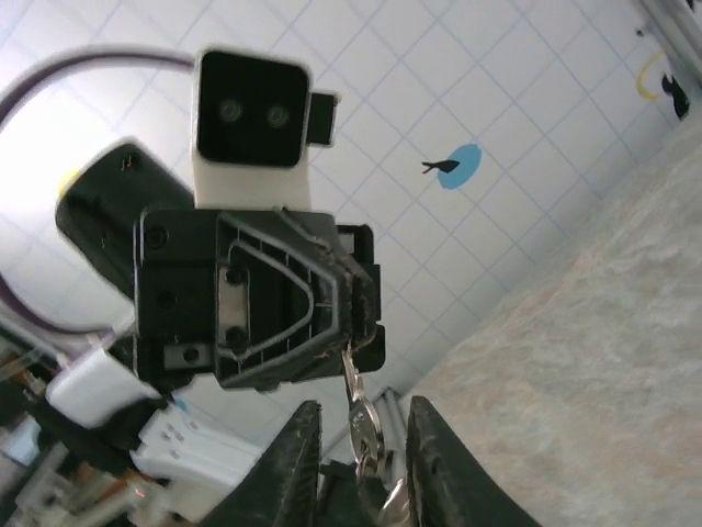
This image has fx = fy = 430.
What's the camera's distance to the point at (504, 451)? 19.3 in
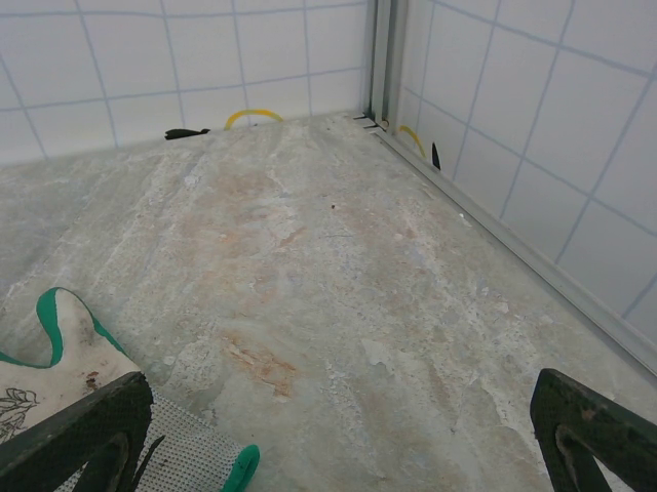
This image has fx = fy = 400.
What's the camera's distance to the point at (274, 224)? 12.1 in
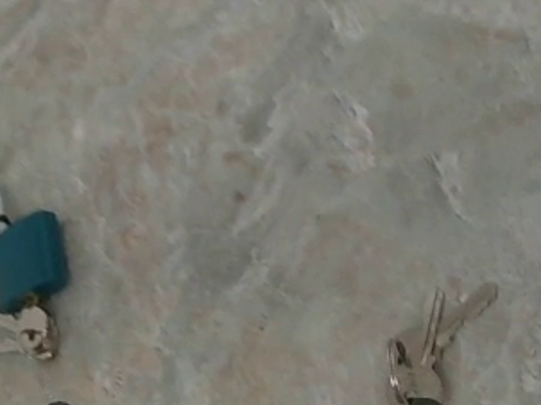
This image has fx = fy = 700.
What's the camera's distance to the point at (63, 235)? 12.2 in
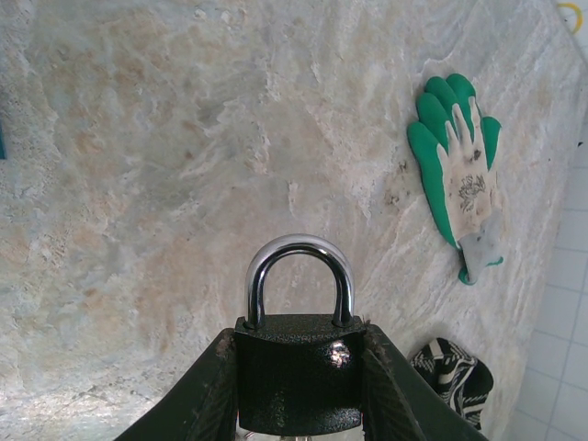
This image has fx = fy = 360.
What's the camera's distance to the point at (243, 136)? 9.3 in
